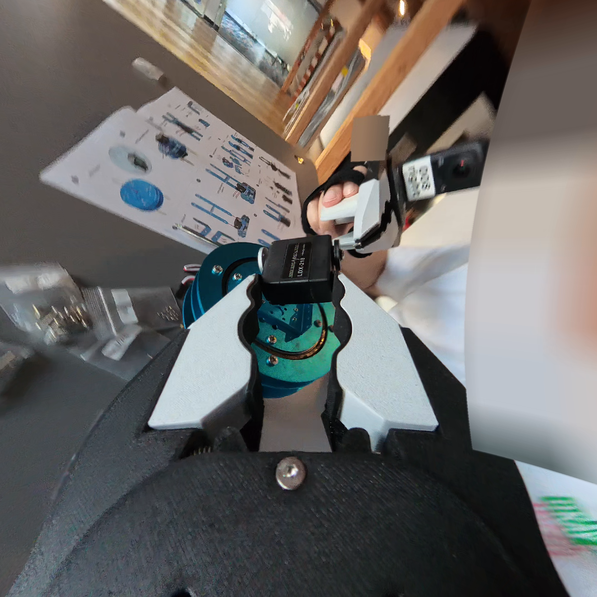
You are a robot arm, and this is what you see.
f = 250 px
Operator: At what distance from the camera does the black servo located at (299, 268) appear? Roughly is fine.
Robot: approximately 14cm
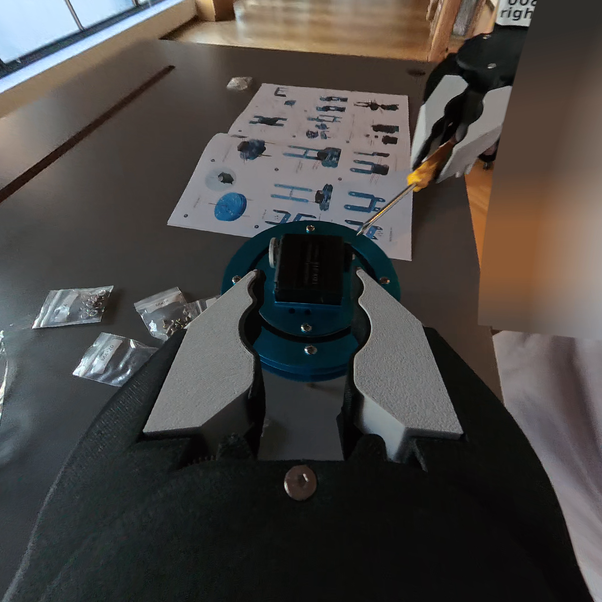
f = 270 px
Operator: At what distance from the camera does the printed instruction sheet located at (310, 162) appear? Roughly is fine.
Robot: approximately 36cm
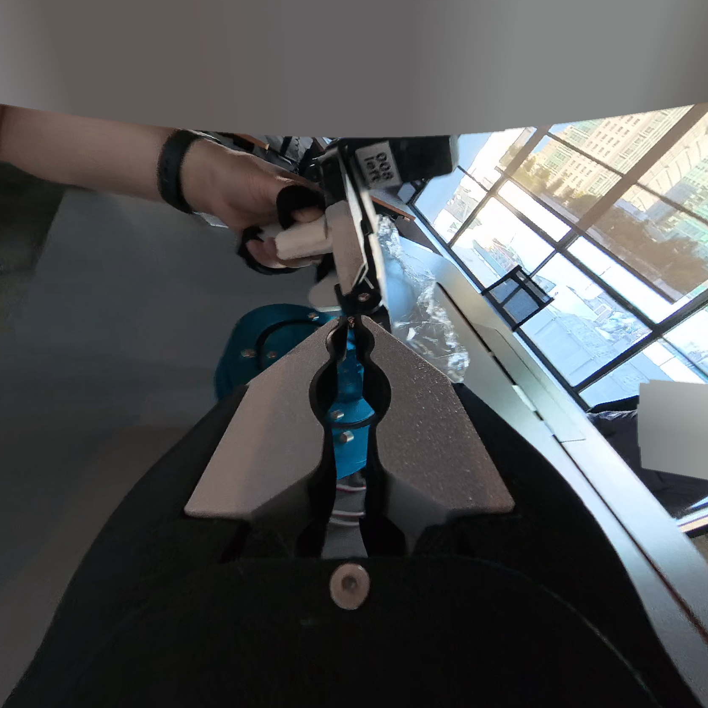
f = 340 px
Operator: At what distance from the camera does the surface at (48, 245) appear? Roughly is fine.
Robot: approximately 27cm
